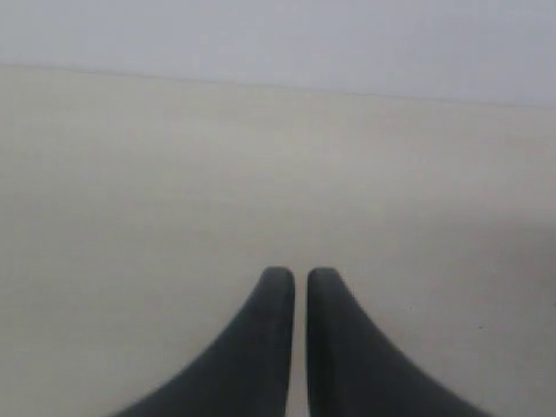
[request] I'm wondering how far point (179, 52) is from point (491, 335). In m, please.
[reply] 0.469 m.
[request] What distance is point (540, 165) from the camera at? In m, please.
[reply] 0.561 m.
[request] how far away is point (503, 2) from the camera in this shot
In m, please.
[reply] 0.592 m.
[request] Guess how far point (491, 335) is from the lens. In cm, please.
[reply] 37.9 cm.
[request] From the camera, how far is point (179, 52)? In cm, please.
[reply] 66.8 cm.
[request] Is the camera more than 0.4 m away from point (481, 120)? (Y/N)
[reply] Y.
